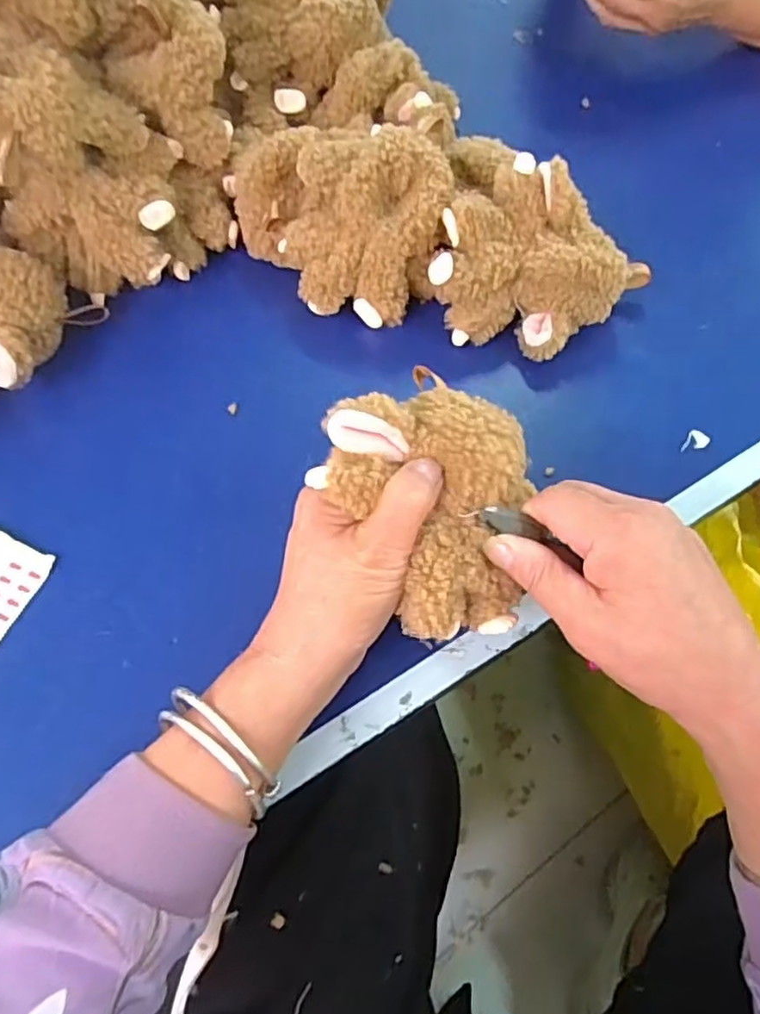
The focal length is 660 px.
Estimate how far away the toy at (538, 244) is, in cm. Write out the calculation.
Endpoints: (453, 342), (601, 227)
Actual size ≈ 12.4 cm
Size in the image = √((601 − 453)² + (342 − 227)²) = 187 px
Depth = focal length × actual size ÷ size in the image = 660 × 12.4 ÷ 187 = 43.8 cm
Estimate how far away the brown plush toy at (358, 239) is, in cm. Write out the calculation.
Endpoints: (233, 197), (456, 196)
Actual size ≈ 15.2 cm
Size in the image = √((456 − 233)² + (197 − 196)²) = 223 px
Depth = focal length × actual size ÷ size in the image = 660 × 15.2 ÷ 223 = 45.0 cm
